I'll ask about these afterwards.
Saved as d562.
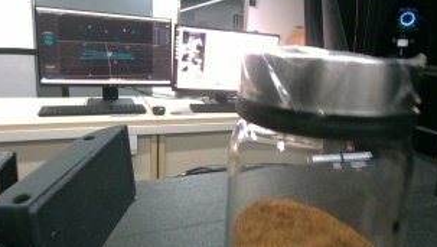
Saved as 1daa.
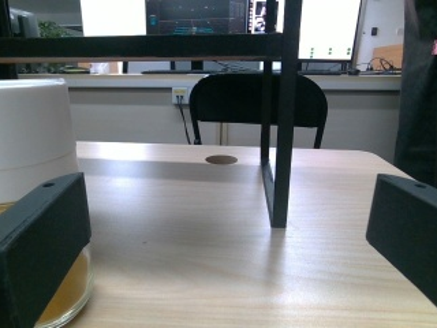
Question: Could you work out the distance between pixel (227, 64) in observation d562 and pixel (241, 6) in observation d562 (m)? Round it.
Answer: Around 1.6 m.

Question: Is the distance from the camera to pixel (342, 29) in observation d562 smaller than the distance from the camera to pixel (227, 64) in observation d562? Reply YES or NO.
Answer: YES

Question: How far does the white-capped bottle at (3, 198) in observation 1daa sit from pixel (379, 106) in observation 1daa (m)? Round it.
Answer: It comes to 1.6 m.

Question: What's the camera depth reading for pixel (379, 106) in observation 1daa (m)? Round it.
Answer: Roughly 1.4 m.

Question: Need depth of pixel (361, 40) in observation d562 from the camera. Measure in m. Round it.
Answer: Close to 1.3 m.

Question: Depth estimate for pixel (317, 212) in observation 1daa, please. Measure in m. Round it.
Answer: Pixel (317, 212) in observation 1daa sits about 0.3 m away.

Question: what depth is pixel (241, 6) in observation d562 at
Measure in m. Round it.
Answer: It's roughly 3.1 m from the lens.

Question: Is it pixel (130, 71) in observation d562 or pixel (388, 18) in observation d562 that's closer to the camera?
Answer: Pixel (388, 18) in observation d562, it seems.

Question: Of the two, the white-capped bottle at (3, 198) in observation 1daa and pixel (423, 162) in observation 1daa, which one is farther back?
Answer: Pixel (423, 162) in observation 1daa sits farther back.

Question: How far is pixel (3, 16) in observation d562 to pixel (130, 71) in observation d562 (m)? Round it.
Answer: 1.8 m or so.

